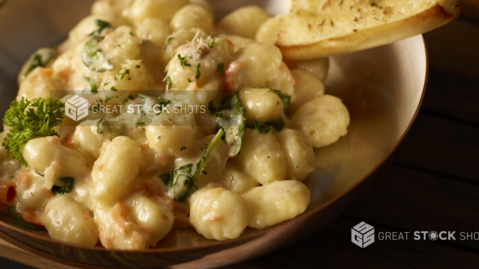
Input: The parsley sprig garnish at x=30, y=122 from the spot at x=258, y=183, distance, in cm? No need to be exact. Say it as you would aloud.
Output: Eleven centimetres.
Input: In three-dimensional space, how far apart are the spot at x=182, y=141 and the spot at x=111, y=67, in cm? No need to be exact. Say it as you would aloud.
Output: Five centimetres.
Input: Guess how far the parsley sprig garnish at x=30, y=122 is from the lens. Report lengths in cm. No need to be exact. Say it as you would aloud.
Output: Forty-eight centimetres.
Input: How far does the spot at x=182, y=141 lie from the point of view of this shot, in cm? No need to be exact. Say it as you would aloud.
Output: Forty-six centimetres.
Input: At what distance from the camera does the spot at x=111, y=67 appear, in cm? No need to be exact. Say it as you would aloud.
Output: Forty-nine centimetres.
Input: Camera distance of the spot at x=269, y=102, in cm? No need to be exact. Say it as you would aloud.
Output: Forty-seven centimetres.
